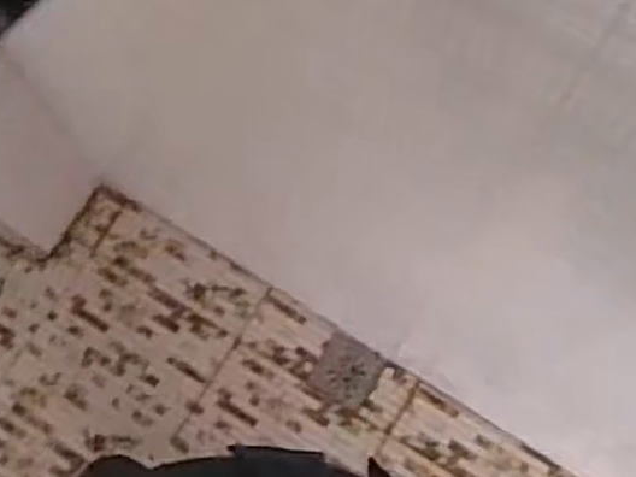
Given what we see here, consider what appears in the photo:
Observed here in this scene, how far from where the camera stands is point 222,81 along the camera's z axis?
146.1 cm

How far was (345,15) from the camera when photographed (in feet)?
4.65

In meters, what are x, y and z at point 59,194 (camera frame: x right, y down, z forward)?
(-0.432, -0.074, 1.512)

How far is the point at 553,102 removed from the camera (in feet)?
1.52

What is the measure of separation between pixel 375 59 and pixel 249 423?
0.62 meters

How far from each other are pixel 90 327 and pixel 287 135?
45.6 centimetres

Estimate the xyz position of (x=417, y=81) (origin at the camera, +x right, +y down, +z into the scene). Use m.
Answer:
(0.157, -0.249, 1.431)

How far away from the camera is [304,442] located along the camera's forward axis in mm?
1477

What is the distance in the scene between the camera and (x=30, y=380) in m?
1.48

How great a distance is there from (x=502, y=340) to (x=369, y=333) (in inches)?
8.64

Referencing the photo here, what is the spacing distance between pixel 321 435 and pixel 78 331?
43.6 centimetres

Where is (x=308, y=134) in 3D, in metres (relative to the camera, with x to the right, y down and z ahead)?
(-0.015, -0.170, 1.479)

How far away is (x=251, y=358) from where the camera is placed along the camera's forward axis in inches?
59.29

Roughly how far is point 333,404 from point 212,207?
38.6cm

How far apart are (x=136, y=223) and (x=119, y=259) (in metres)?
0.07

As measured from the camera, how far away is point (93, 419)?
1.47 meters

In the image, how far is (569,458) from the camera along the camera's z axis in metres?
1.46

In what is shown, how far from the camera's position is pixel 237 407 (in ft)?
4.87
